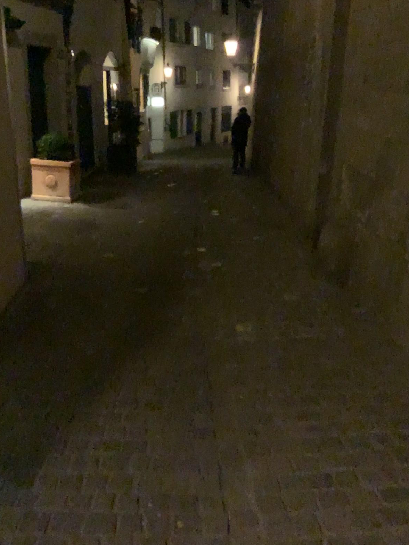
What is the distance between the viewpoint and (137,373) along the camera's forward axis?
295cm

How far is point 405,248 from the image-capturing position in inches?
129

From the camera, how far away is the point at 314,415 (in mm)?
2588

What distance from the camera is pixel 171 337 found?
3.43 m

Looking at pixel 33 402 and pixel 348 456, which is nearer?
pixel 348 456

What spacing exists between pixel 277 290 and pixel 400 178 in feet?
4.35

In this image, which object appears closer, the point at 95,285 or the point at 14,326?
the point at 14,326

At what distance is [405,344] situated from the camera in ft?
10.5

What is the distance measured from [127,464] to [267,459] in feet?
1.85

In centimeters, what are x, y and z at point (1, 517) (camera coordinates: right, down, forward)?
(-69, 83, 192)

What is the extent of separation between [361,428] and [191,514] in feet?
2.96

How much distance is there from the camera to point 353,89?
4.35 meters

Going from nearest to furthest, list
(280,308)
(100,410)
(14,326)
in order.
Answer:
1. (100,410)
2. (14,326)
3. (280,308)

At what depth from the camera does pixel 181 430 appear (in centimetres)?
246

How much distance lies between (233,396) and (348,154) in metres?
2.40

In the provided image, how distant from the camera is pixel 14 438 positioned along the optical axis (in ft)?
7.67

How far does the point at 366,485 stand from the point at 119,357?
1.50 metres

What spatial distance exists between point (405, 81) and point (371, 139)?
0.63 metres

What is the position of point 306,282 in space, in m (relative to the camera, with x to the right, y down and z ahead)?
(0.81, 0.08, 4.43)

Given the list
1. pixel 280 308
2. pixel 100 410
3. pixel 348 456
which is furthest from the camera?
pixel 280 308

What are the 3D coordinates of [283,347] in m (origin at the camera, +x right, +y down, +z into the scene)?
(0.47, 0.44, 3.30)

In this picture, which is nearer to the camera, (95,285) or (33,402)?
(33,402)

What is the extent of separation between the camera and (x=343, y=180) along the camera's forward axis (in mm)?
4336
